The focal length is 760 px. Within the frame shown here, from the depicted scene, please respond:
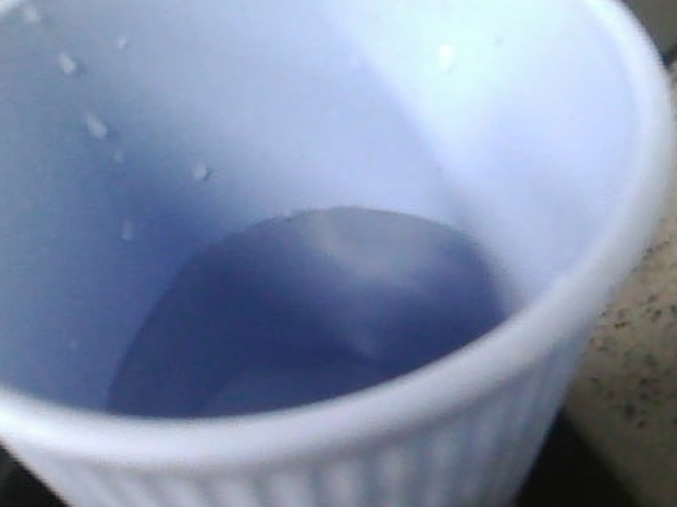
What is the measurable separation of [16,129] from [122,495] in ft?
0.180

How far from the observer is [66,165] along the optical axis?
104mm

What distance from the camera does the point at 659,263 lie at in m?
0.187

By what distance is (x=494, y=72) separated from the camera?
92 millimetres

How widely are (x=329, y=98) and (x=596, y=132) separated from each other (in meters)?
0.046

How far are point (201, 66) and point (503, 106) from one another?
4.4 centimetres

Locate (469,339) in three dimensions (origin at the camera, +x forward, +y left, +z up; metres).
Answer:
(0.121, -0.020, -0.014)

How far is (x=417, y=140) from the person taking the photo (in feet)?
0.361

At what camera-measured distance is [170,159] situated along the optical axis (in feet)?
0.382

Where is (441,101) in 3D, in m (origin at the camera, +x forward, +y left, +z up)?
(0.102, -0.014, 0.020)

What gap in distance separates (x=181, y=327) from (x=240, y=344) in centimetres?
1.2

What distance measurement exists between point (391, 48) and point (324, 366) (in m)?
0.061

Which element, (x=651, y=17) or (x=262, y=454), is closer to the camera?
(x=262, y=454)

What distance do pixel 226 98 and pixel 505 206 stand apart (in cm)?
4.4

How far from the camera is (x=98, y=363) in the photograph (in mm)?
112

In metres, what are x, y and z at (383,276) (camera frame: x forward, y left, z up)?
(0.131, -0.008, -0.004)

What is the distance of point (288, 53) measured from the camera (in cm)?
10.8

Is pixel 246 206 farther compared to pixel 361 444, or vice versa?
pixel 246 206

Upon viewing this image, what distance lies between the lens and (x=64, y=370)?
103 millimetres

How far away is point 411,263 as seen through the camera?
128 mm

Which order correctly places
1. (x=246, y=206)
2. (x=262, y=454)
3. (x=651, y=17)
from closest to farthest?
(x=262, y=454) < (x=246, y=206) < (x=651, y=17)

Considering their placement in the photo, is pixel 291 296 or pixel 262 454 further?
pixel 291 296

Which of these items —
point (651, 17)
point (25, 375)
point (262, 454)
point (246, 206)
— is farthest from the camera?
point (651, 17)
